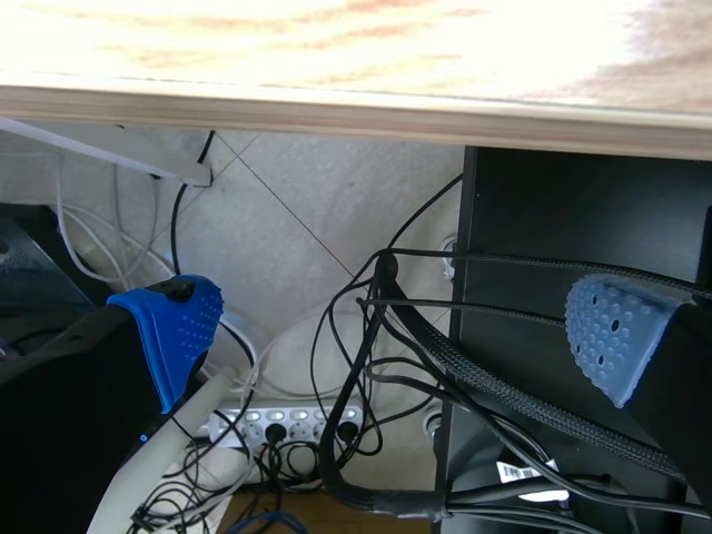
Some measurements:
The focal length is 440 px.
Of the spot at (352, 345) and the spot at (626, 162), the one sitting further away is the spot at (352, 345).
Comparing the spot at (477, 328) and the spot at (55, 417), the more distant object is the spot at (477, 328).
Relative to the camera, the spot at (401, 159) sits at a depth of 29 inches.
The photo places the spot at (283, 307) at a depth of 31 inches.
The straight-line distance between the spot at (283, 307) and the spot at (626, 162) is 24 inches.
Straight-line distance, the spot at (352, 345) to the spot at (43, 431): 29 inches.
